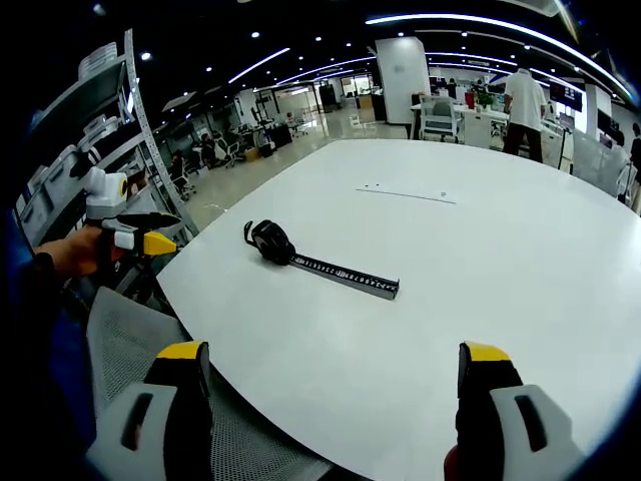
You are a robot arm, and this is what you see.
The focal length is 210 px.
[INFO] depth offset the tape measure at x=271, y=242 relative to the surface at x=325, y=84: -479.1 cm
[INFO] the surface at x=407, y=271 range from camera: 35.2 cm
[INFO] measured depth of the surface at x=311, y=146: 443.0 cm
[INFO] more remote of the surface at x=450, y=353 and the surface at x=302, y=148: the surface at x=302, y=148
